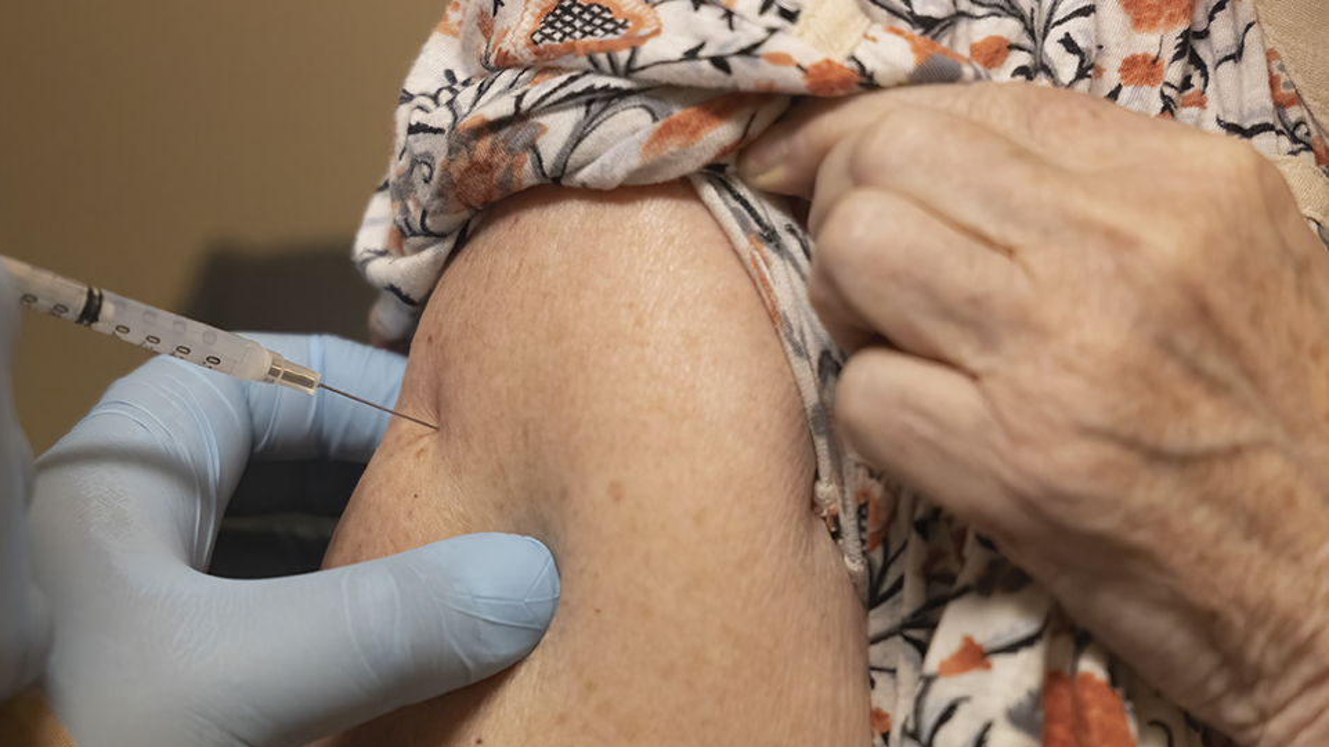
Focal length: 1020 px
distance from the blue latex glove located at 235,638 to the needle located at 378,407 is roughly 4.7 centimeters
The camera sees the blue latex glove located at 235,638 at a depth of 16.4 centimeters.
